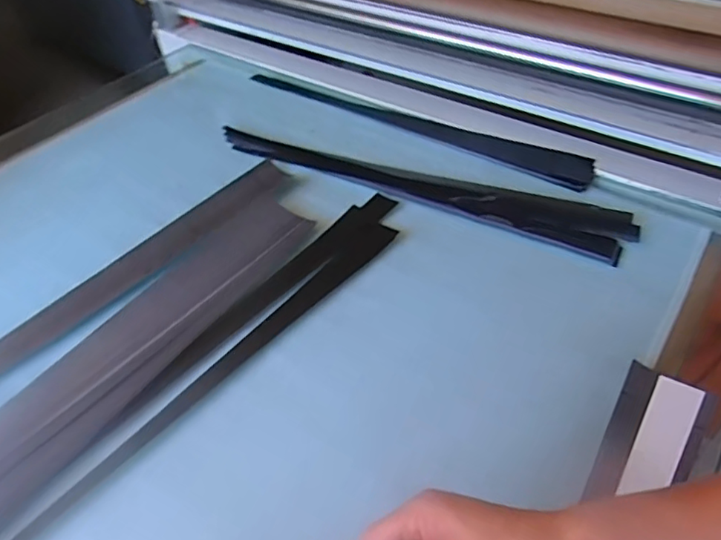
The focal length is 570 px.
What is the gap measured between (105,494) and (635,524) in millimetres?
534

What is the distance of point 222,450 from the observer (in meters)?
0.666

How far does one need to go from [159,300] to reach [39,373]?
0.166m

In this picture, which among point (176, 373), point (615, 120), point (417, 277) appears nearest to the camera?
point (176, 373)

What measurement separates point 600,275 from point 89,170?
36.08 inches

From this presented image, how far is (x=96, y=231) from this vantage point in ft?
3.234

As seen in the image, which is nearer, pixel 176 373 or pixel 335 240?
pixel 176 373

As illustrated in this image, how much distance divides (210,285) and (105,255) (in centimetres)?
23.4

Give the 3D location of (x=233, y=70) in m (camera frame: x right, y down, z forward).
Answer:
(-0.305, -0.480, 1.366)

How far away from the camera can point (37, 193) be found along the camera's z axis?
103.8 cm

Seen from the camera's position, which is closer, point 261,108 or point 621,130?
point 621,130

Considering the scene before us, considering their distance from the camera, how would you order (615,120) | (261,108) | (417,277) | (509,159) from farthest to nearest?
(261,108) → (509,159) → (615,120) → (417,277)

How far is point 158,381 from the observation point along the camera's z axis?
73.8cm

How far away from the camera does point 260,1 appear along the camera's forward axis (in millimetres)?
1276

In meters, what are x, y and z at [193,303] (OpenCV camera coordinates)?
(-0.234, 0.046, 0.810)

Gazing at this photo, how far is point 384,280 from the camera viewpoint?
82.3 centimetres

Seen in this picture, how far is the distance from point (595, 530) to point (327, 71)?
3.694 ft

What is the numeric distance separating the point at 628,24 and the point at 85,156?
40.00 inches

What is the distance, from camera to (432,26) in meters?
1.026

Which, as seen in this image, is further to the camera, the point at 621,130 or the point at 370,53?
the point at 370,53

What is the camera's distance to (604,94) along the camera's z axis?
89.3cm

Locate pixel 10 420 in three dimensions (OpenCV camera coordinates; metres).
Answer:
(-0.423, 0.182, 0.712)

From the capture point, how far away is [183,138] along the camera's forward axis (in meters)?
1.114
